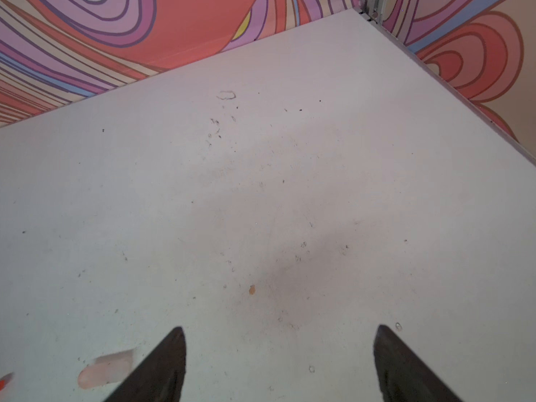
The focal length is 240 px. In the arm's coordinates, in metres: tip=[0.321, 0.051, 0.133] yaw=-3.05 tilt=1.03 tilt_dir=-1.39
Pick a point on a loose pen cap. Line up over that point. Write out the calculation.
Loose pen cap: pixel (106, 370)
Spot straight below the gripper: (293, 350)
Error right in the image ≈ -0.155 m
Error up in the image ≈ -0.012 m
Image right, in the arm's axes = (cos(yaw), sin(yaw)) = (cos(-3.05), sin(-3.05)) = (-0.996, -0.091)
Image up, in the arm's axes = (-sin(yaw), cos(yaw)) = (0.091, -0.996)
Move = error right × image right + error up × image up = -0.155 × (-0.996, -0.091) + (-0.012) × (0.091, -0.996) = (0.153, 0.026) m
Goal = tip + move = (0.321, 0.051) + (0.153, 0.026) = (0.474, 0.077) m
Distance to move = √(0.153² + 0.026²) = 0.155 m
Lined up before moving (within 0.02 m)? 0.155 ≥ 0.02, so no
